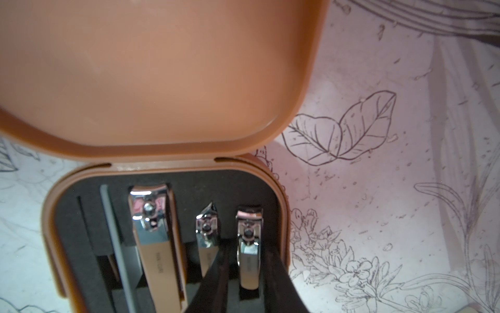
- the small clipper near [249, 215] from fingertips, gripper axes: Right 0.0 inches, up 1.0 inches, back 0.0 inches.
